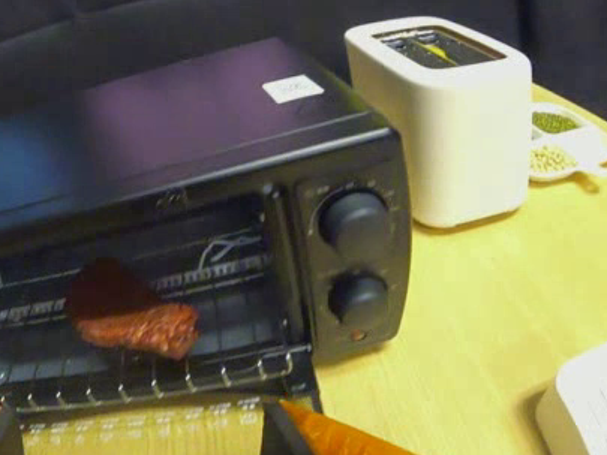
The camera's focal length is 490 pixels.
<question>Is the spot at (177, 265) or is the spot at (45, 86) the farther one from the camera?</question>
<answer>The farther one is the spot at (45, 86).</answer>
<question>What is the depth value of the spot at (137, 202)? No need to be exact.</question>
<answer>Maybe 21cm.</answer>
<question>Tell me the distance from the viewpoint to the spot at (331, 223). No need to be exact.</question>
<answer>I'd say 24cm.</answer>
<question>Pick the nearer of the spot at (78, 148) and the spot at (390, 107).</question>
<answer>The nearer one is the spot at (78, 148).</answer>
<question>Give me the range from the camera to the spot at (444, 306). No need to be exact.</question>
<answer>Estimated at 36cm.</answer>
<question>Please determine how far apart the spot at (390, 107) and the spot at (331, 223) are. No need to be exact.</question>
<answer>24cm</answer>
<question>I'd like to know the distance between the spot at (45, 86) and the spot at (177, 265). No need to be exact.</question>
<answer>Approximately 46cm.</answer>
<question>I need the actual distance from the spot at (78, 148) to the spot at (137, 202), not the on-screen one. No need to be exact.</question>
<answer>It comes to 9cm.</answer>
